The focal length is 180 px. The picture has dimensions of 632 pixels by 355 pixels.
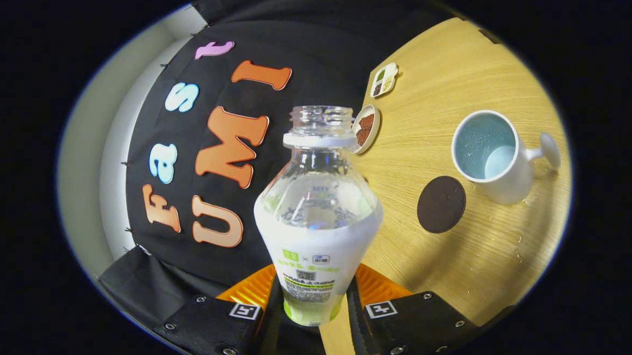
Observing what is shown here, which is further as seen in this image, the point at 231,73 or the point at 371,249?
the point at 231,73

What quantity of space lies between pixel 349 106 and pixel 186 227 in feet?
3.446

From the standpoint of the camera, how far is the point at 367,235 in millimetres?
71

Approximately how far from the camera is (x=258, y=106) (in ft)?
2.265

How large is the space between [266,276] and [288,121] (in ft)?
2.307

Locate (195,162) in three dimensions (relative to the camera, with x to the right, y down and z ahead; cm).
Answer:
(-56.2, -9.1, 68.9)

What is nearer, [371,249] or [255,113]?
[371,249]

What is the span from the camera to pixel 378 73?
1.917 ft

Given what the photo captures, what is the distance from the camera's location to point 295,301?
96mm

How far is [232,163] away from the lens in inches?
27.57

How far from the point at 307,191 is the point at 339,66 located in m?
0.901

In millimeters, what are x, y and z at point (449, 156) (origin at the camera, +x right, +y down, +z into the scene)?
(231, -47, 244)

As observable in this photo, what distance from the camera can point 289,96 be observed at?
701mm

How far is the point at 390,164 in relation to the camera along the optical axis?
419 millimetres

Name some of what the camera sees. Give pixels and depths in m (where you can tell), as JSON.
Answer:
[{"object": "wooden table", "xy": [450, 266], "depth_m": 0.167}, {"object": "dark round coaster", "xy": [441, 204], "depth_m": 0.235}, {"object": "white cup", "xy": [491, 155]}]

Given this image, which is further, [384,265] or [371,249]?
[371,249]

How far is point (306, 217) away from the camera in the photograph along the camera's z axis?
0.226 ft

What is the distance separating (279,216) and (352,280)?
7.9cm
